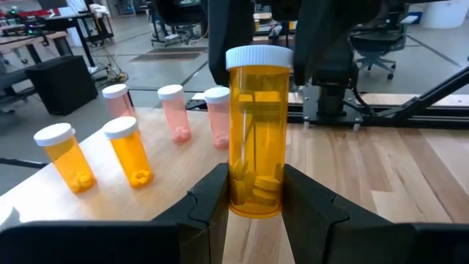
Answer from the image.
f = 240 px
Length of the orange medicine bottle? Roughly is fine.

0.06 m

How wide is the orange medicine bottle where the fingers would close on it? Roughly is fine.

0.02 m

